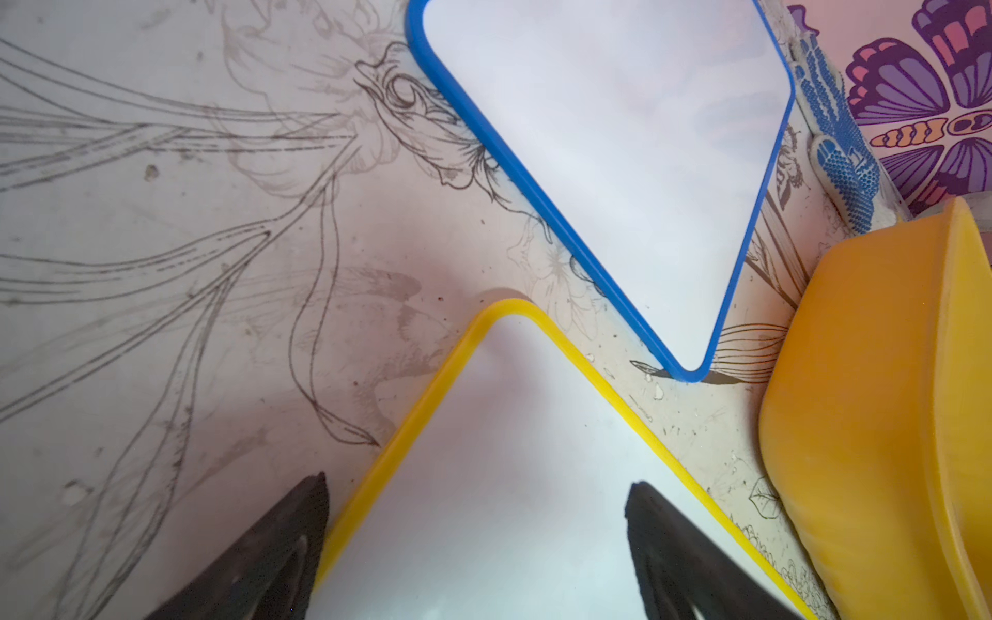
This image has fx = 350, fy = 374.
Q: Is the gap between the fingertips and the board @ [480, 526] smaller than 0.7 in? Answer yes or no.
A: No
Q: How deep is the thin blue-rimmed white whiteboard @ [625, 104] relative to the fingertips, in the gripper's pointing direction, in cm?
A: 14.2 cm
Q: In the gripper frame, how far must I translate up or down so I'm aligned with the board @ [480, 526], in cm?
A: Down by 2.7 cm
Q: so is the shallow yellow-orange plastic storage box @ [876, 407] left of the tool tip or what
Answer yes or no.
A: No
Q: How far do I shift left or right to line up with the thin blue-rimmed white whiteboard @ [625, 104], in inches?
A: Right by 3.0 in
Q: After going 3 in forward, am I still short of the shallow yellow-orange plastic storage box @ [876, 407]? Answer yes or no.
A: No
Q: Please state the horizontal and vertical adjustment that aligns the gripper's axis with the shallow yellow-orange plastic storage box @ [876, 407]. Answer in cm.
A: Right by 18.1 cm, down by 2.3 cm
